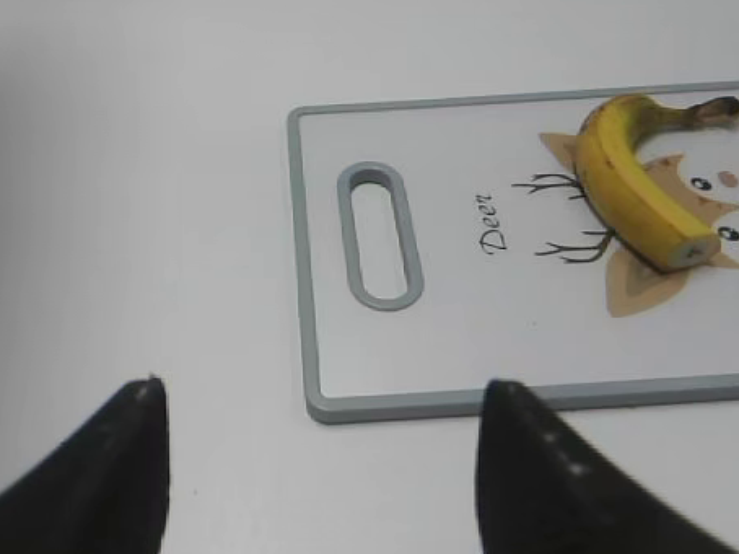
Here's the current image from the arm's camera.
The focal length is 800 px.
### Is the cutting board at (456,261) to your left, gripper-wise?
no

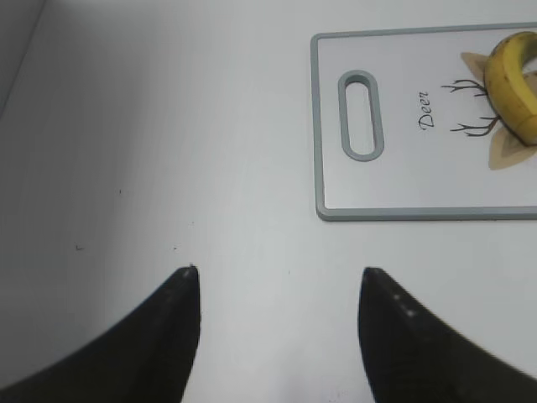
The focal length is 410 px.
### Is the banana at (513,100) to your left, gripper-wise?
no

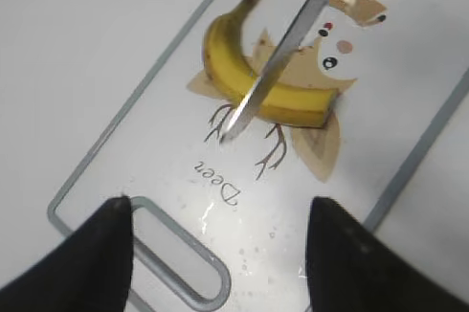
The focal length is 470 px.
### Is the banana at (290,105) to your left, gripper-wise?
no

